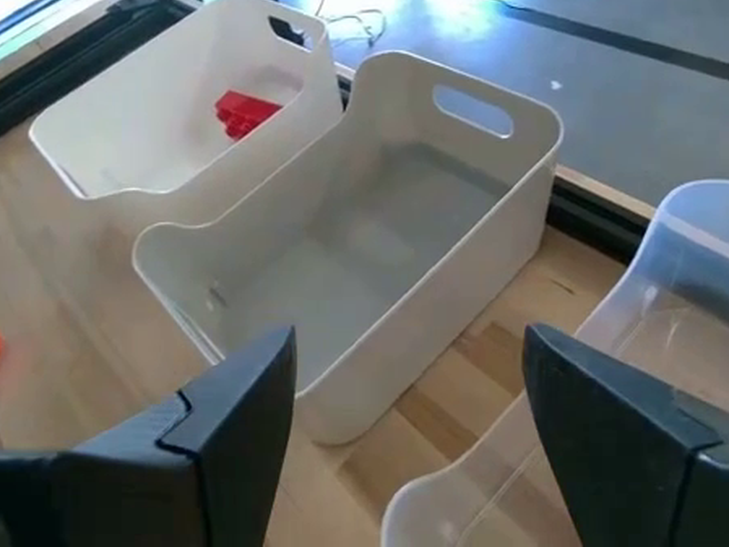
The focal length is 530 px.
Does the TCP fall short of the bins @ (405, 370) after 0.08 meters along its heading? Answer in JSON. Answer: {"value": true}
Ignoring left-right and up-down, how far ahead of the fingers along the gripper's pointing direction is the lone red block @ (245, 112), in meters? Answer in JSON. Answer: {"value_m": 0.307}
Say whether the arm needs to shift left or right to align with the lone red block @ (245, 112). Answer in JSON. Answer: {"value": "left"}
